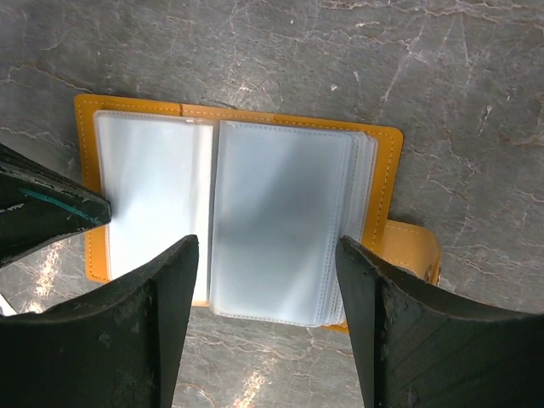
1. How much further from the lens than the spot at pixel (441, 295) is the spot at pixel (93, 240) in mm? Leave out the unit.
104
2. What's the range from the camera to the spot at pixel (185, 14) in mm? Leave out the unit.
153
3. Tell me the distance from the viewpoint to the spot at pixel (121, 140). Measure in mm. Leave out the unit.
162
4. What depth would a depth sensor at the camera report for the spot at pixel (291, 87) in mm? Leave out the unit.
152
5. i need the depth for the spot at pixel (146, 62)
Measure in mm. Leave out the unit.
161
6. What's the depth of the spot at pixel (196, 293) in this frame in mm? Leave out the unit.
171
